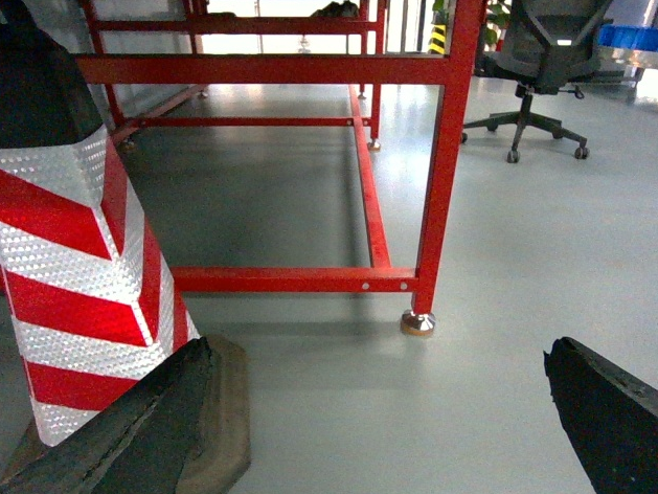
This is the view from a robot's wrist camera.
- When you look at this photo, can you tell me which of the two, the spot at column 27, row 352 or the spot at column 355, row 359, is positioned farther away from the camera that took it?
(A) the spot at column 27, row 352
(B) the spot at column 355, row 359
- B
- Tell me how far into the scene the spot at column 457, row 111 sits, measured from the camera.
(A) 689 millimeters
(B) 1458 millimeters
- A
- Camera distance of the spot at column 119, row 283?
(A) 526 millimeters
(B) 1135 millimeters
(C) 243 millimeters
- A
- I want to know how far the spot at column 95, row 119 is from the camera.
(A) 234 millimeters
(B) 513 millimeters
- B
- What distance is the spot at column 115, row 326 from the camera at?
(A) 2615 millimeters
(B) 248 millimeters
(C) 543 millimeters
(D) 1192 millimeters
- C
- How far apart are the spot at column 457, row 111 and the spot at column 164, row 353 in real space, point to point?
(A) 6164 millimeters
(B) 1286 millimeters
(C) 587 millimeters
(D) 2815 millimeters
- C
